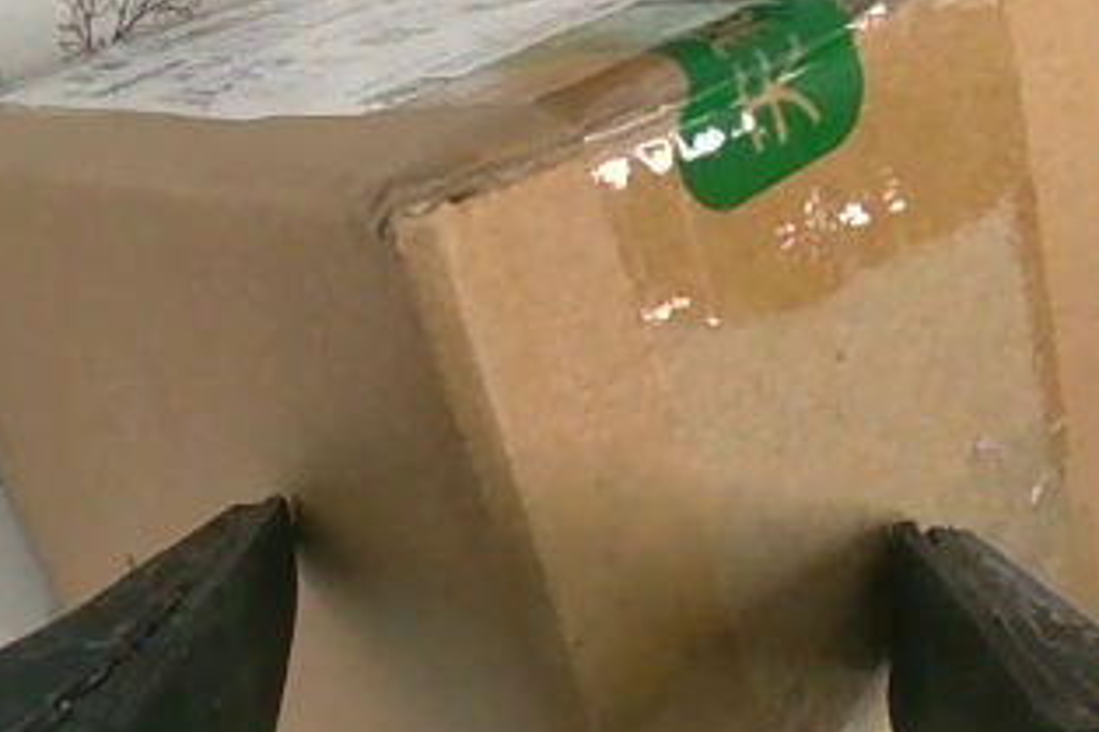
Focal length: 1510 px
1. I'd like the distance from the camera to the green sticker. I need it in inches.
4.9
2. I'd like the distance from the camera to the express box. I need it in inches.
5.0
3. Across, is the green sticker bigger than 1.1 inches? True or false?
False
